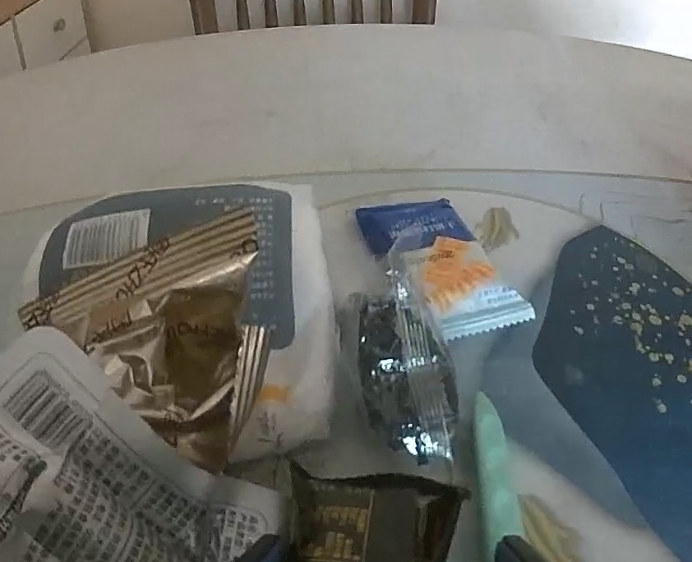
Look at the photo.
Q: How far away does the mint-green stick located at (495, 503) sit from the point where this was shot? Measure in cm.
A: roughly 17.1 centimetres
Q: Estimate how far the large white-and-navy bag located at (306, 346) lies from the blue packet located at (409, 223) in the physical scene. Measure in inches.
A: roughly 4.0 inches
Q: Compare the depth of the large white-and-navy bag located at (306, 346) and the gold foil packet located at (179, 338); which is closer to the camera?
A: the gold foil packet
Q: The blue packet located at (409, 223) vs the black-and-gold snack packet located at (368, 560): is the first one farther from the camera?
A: yep
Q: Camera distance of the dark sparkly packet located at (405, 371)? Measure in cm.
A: roughly 17.9 centimetres
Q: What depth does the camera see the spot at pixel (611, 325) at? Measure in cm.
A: roughly 24.0 centimetres
